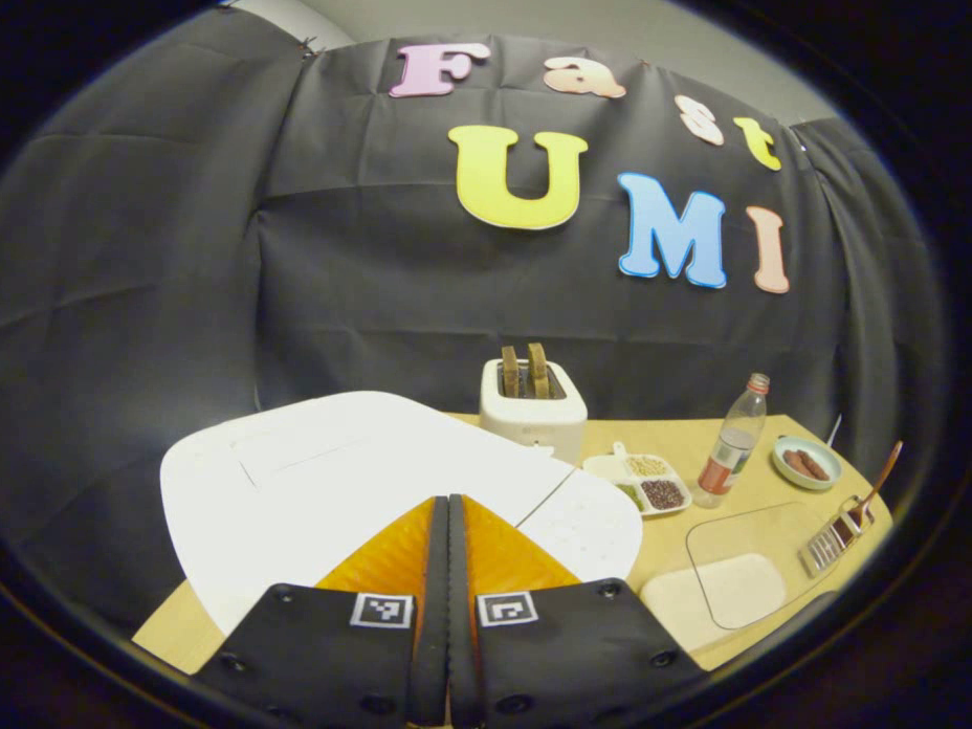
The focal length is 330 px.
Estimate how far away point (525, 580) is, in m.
0.080
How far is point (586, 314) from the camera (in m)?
0.727
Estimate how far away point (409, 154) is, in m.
0.689
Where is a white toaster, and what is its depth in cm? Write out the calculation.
Pixel: (532, 421)
Edges: (479, 399), (586, 417)
Apparent size = √((586 - 479)² + (417 - 399)²) = 109 px
Physical size ≈ 13.8 cm
Depth = focal length × physical size / apparent size = 330 × 13.8 / 109 = 41.8 cm
